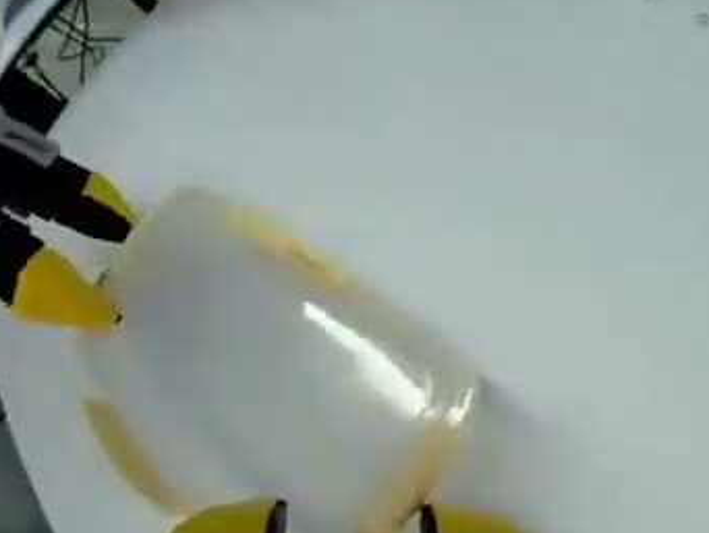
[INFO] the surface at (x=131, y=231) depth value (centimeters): 21.0
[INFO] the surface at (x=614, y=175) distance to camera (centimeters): 20.1
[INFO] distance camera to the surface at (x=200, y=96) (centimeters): 37.1
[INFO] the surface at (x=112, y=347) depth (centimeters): 28.0
